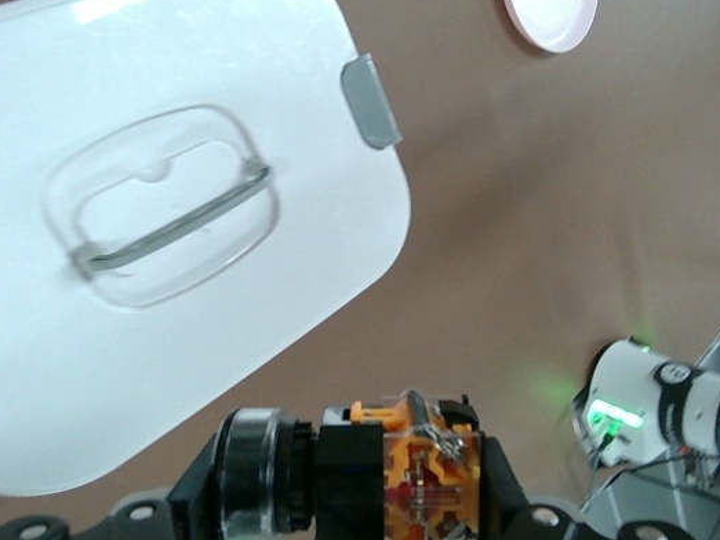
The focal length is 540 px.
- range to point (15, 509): 0.426 metres
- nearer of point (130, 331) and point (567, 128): point (130, 331)
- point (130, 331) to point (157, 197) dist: 0.078 metres
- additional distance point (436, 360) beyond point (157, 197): 0.342 metres
